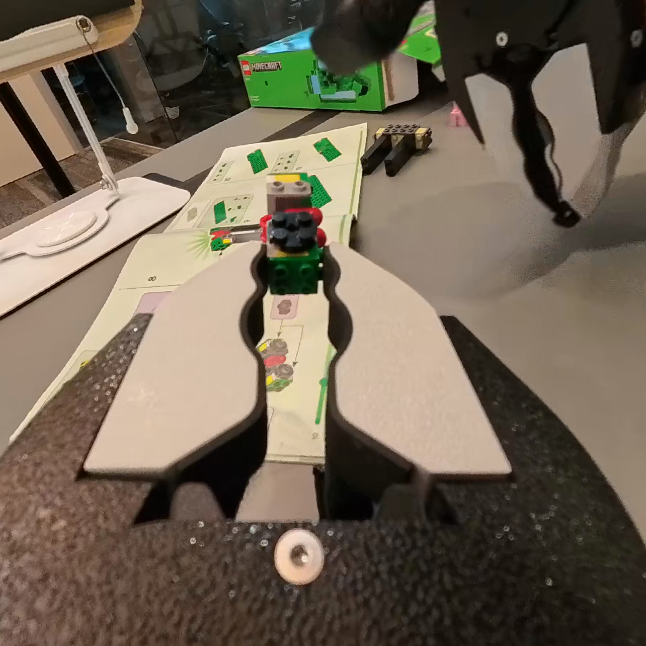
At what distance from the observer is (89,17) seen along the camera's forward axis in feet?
1.02

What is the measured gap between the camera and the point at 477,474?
0.224 ft

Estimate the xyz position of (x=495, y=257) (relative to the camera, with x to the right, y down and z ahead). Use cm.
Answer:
(10.3, -4.1, 25.0)

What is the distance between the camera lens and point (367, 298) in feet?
0.33

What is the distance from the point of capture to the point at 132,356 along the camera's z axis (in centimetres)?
8.2

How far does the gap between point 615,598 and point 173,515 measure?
0.06 meters

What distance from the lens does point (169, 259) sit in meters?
0.30

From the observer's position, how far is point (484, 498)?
0.215 feet

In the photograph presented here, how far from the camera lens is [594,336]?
0.20m

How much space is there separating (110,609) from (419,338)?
6.8cm

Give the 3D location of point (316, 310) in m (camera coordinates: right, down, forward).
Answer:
(-0.005, -0.009, 0.243)

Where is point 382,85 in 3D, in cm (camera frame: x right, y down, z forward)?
(6.8, -27.7, 44.4)

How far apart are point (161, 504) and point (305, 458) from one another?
0.12 m

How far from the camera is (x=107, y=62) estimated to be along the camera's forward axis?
306.6 centimetres

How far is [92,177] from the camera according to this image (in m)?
2.67
